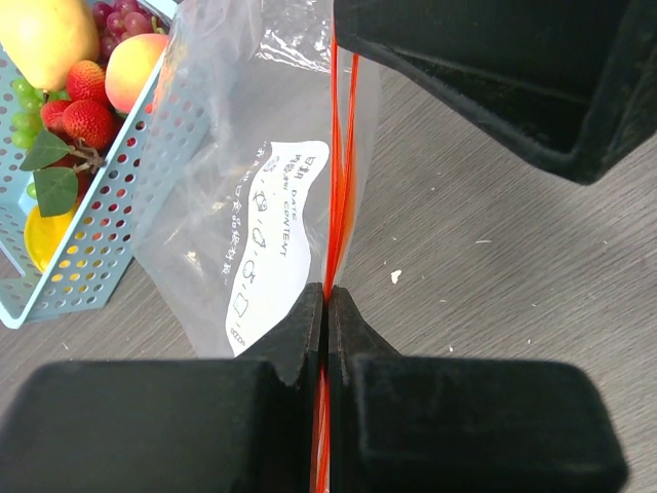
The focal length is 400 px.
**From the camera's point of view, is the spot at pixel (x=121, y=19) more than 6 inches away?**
yes

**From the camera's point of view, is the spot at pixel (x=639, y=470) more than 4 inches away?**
yes

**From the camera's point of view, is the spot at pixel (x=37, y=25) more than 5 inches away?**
yes

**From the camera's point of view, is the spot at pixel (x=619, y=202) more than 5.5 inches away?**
yes

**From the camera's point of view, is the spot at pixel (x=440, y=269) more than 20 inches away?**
no

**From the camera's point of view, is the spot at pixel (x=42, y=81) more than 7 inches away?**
yes

